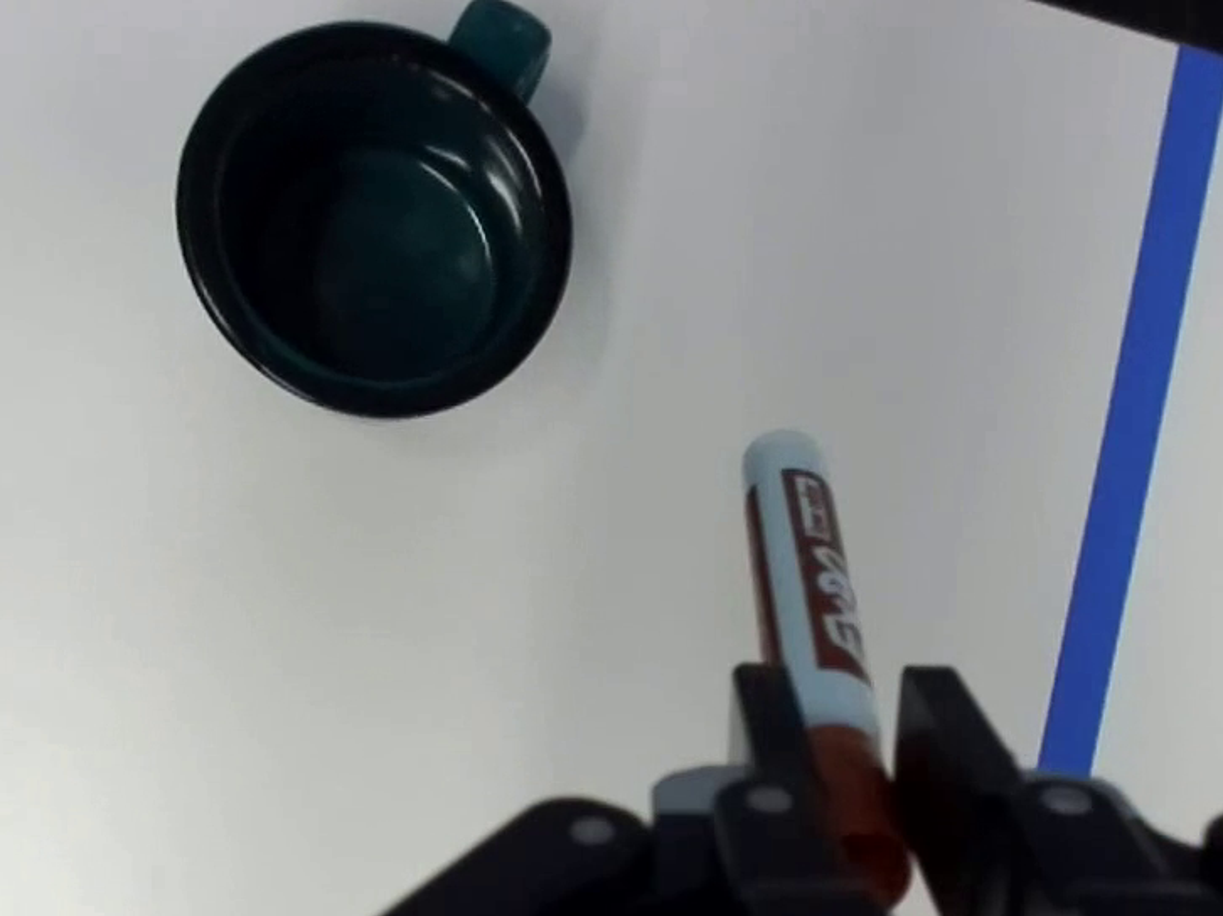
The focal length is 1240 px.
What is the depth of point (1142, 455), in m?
0.480
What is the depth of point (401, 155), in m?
0.392
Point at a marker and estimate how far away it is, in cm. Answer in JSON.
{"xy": [812, 583], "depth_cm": 19.4}
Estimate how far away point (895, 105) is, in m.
0.450
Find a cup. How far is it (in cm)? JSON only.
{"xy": [371, 170], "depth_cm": 39.3}
